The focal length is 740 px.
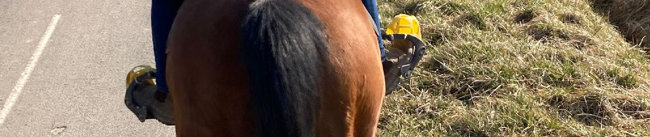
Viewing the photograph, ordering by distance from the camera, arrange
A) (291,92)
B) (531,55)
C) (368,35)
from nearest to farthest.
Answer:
(291,92) < (368,35) < (531,55)

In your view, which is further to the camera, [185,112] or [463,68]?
[463,68]

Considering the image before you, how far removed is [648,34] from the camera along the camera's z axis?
5987 mm

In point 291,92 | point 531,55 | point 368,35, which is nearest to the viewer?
point 291,92

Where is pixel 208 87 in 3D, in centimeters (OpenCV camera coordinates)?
(-34, 5, 217)

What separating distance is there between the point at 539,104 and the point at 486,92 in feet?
1.22

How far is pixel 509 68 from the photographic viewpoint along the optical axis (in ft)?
16.0

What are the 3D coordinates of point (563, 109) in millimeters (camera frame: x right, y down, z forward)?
(1448, 251, 4423)

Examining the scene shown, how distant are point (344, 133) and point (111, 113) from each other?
2960 millimetres

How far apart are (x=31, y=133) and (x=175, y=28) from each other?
8.95ft

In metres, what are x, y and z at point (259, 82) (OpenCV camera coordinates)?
(-0.18, 0.04, 2.07)

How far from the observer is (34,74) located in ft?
18.2

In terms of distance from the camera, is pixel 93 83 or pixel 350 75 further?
pixel 93 83

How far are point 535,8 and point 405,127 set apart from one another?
6.93ft

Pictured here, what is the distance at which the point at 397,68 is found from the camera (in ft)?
11.3

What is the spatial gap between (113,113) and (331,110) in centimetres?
303

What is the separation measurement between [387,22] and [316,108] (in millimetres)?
3756

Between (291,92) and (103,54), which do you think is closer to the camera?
(291,92)

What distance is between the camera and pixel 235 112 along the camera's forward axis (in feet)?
7.07

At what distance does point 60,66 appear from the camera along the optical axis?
223 inches

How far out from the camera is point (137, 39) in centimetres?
618

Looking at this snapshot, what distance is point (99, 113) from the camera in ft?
16.1

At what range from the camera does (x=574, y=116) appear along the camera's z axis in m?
4.35
